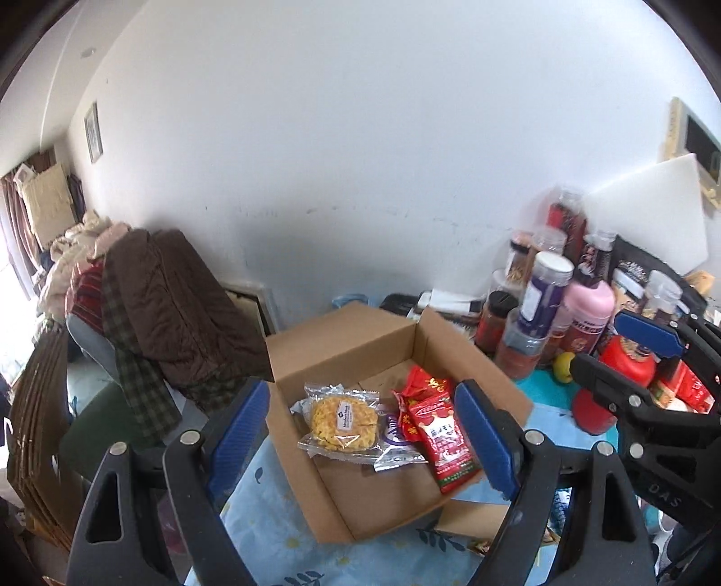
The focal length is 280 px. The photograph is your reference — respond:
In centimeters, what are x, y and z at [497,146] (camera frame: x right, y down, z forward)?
(24.9, -28.7, 39.6)

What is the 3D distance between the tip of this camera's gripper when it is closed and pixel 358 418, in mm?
225

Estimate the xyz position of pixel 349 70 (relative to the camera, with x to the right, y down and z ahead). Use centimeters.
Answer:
(-2.0, -46.5, 40.4)

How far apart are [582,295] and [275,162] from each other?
0.725 metres

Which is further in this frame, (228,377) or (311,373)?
(228,377)

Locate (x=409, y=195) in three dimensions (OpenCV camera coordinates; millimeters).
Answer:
(103, -223, 531)

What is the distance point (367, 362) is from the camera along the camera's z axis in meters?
0.425

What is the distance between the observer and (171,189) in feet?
2.681

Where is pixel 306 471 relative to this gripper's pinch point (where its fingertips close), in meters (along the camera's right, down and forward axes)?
(-0.056, 0.141, 0.119)

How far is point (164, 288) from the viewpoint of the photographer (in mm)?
608

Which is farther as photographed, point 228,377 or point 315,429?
point 228,377

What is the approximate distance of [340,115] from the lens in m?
0.474

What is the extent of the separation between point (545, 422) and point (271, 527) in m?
0.431

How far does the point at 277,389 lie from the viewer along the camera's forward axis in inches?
13.50

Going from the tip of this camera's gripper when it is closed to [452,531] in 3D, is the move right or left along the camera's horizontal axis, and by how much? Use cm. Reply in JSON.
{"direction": "right", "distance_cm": 10.5}

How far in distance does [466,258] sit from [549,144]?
0.998 feet

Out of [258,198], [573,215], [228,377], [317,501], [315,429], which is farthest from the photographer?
[228,377]

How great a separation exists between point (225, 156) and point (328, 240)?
1.324 ft

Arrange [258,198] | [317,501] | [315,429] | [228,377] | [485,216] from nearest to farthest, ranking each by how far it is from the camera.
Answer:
[317,501], [315,429], [485,216], [258,198], [228,377]

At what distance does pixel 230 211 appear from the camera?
2.486 ft

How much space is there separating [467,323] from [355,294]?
31.6 cm

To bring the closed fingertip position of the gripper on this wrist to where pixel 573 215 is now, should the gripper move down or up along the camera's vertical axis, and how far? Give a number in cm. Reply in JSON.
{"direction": "up", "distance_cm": 19.3}

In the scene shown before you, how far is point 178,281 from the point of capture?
66.4cm

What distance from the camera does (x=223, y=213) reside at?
77.6 centimetres

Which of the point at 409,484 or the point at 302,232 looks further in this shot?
the point at 302,232

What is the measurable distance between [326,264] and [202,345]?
43.0cm

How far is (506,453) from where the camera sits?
0.062m
